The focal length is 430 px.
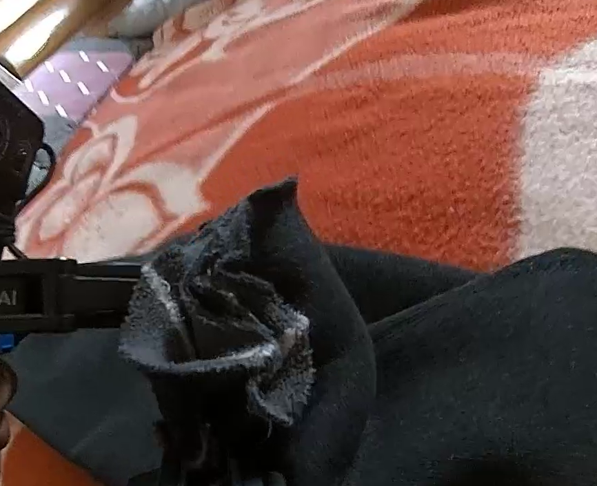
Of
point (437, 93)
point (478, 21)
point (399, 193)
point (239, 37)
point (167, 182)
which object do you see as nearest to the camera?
point (399, 193)

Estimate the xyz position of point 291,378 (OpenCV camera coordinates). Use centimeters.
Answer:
(-0.1, 3.4, 10.3)

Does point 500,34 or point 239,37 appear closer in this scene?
point 500,34

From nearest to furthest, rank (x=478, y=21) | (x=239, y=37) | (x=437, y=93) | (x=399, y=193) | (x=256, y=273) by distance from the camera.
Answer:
1. (x=256, y=273)
2. (x=399, y=193)
3. (x=437, y=93)
4. (x=478, y=21)
5. (x=239, y=37)

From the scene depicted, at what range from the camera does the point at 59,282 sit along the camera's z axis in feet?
0.305

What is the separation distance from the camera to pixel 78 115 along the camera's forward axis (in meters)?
0.996

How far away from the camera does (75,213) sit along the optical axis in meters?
0.556

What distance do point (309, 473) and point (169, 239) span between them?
0.282 m

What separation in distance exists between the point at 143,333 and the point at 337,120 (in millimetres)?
266

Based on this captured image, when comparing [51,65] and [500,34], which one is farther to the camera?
[51,65]

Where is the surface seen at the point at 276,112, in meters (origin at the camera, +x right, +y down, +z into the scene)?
(-0.017, -0.124, 0.391)

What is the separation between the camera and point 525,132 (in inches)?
8.36

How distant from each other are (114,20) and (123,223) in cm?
120.1

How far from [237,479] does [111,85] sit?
4.022 ft

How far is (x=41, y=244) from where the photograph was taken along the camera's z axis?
22.80 inches

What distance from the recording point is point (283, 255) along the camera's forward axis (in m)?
0.119

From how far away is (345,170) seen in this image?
0.908 ft

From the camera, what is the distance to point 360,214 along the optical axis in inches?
9.48

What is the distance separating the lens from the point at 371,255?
0.186 m

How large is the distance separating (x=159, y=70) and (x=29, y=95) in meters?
0.496

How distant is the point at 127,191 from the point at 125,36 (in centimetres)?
104.4

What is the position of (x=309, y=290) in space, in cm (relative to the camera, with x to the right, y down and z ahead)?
(0.3, 1.3, 11.6)

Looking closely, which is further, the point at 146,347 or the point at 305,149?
the point at 305,149
